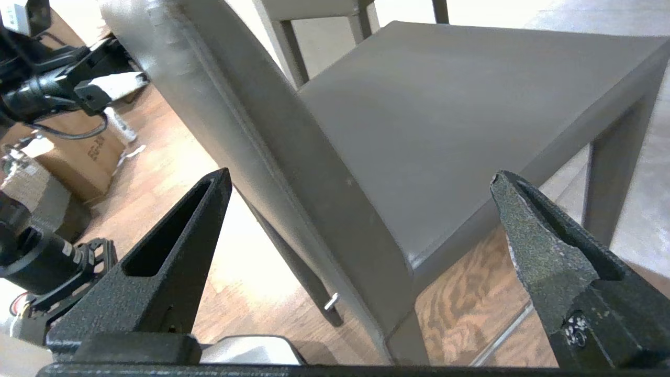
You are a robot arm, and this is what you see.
Which is the closer of the two, the spot at (x=462, y=97) or the spot at (x=650, y=186)?
The spot at (x=462, y=97)

Is the separation between the square seat at (x=450, y=120) and the camera under 16 centimetres? Answer yes or no.
No

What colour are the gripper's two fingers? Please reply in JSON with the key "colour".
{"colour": "black"}

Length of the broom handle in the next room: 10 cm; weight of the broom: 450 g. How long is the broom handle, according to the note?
10 cm

Looking at this photo, what's the depth of the spot at (x=380, y=280)? Round it. Spell it out.
Twenty-three centimetres

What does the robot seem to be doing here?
Approaching or handling a chair

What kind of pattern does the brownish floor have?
The brownish floor has a wood-grain pattern.

